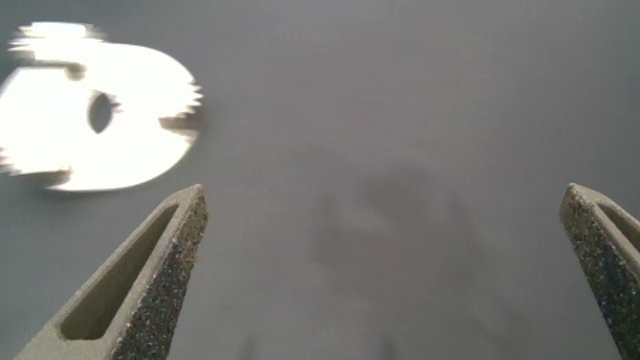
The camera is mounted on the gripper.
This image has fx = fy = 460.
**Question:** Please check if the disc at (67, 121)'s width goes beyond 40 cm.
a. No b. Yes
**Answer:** a. No

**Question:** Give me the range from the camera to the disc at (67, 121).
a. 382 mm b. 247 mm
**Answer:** a. 382 mm

